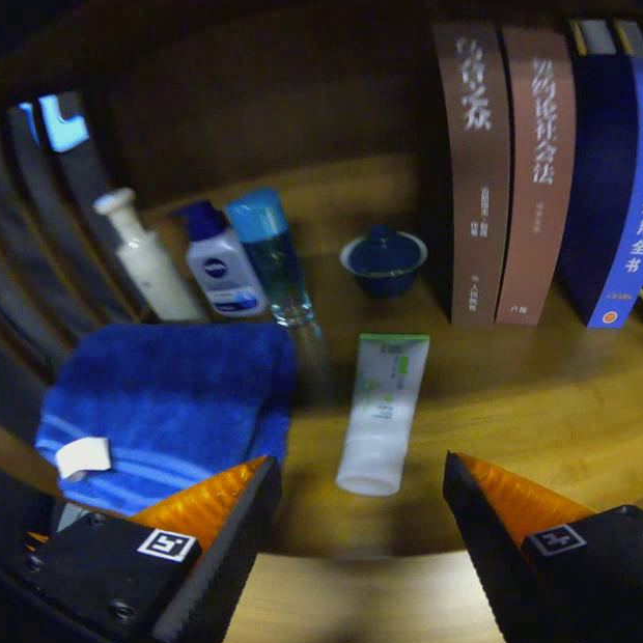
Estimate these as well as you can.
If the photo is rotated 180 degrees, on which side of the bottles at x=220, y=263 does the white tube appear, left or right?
left
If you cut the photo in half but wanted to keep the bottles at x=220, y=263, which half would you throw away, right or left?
right
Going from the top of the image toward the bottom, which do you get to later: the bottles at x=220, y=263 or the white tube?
the white tube
